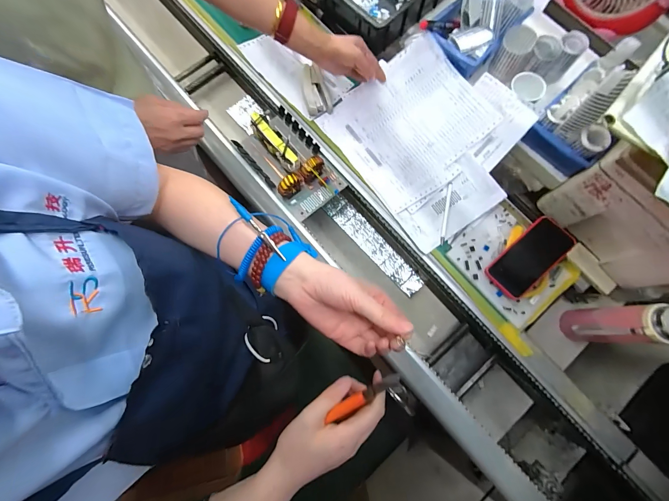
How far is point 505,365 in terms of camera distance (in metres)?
0.634

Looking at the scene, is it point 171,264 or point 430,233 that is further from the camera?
point 430,233

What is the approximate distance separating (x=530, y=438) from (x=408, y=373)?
1.330 feet

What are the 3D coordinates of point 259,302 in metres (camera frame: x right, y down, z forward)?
(-0.118, 0.082, 0.489)

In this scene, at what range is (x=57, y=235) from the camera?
7.72 inches

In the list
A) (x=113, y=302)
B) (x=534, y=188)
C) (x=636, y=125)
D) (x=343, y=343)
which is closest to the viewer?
(x=113, y=302)

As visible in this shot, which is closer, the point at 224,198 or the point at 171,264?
the point at 171,264

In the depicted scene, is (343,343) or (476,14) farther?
(476,14)

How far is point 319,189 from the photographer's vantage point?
2.120ft

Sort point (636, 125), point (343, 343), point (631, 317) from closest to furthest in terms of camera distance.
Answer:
point (343, 343), point (636, 125), point (631, 317)

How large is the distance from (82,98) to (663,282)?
0.883 meters

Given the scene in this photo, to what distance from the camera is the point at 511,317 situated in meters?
0.569

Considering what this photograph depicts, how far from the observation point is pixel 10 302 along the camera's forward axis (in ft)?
0.435

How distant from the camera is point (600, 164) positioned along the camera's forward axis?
0.526 meters

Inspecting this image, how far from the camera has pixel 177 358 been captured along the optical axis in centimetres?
24.3

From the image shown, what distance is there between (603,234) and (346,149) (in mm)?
530

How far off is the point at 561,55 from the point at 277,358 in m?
0.749

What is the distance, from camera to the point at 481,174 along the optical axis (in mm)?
612

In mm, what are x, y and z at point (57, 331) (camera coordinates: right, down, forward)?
(-163, 48, 183)

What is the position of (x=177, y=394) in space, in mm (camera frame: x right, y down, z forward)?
(-123, 114, 243)

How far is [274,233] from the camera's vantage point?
313mm

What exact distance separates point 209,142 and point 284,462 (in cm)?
59.9

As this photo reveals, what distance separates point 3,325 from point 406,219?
1.858 ft
